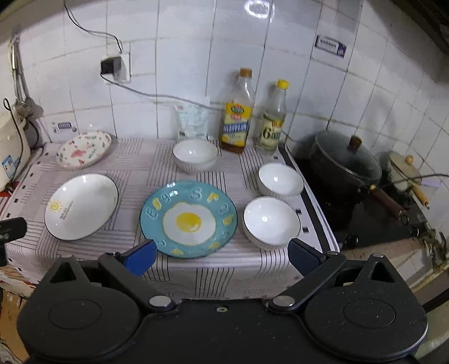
Question: The plate at 189,217 — how wide is it in reality? Reply in plain English.
Answer: The plate at 189,217 measures 19.7 cm across.

Question: What is the distance between the camera and the bowl at 272,223? Reply in plain English.
Answer: The bowl at 272,223 lies at roughly 44.7 cm from the camera.

Question: What's the camera depth reading for the plate at 189,217? Reply in plain English.
Answer: The distance from the camera to the plate at 189,217 is 43.6 cm.

